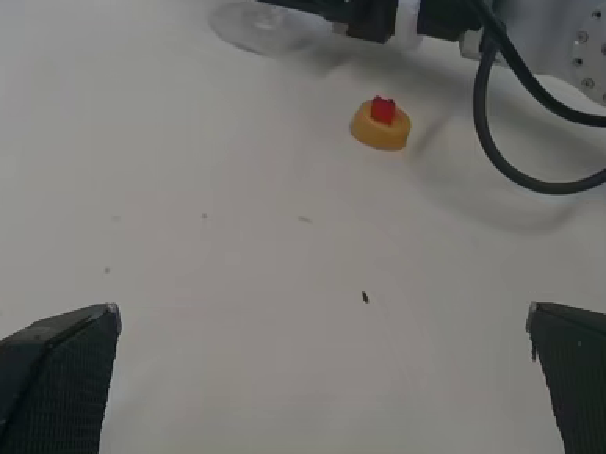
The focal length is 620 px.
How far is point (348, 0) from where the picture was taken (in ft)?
1.16

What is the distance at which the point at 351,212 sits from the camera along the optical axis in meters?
0.28

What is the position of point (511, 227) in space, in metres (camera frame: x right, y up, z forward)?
(0.101, -0.001, 0.307)

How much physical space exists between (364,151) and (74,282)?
0.17m

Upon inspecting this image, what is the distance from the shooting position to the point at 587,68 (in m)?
0.32

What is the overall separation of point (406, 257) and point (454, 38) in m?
0.14

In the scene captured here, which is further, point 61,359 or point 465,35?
point 465,35

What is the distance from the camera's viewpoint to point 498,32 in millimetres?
305

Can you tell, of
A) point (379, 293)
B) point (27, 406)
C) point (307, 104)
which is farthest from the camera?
point (307, 104)

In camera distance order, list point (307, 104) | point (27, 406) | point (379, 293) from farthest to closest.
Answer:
point (307, 104) → point (379, 293) → point (27, 406)

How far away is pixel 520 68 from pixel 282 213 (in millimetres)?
142

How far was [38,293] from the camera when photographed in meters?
0.21

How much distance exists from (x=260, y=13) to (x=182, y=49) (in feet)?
0.27

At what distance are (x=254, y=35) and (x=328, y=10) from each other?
0.06 metres

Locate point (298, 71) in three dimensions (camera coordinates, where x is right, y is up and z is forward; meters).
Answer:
(-0.003, 0.090, 0.367)

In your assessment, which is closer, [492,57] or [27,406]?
[27,406]

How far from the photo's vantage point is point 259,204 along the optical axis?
0.27 metres

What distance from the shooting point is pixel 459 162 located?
339 mm

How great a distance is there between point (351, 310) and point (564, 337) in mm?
148

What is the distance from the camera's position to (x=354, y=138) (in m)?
0.33

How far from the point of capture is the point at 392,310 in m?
0.24

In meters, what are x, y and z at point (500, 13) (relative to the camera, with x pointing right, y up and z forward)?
(0.102, 0.110, 0.330)

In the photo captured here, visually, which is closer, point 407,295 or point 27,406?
point 27,406
